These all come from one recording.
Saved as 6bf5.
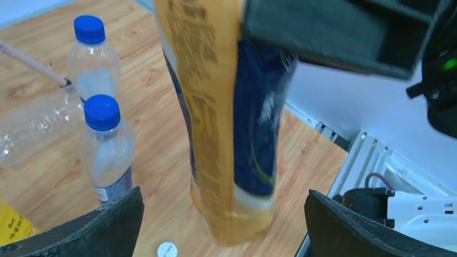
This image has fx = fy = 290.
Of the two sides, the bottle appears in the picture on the left.
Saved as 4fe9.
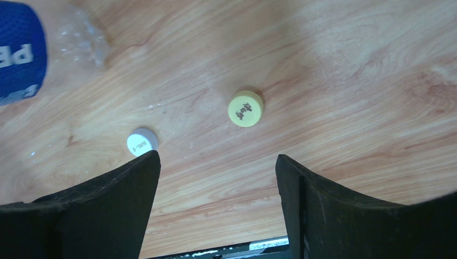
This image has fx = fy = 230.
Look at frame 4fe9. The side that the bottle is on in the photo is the left.
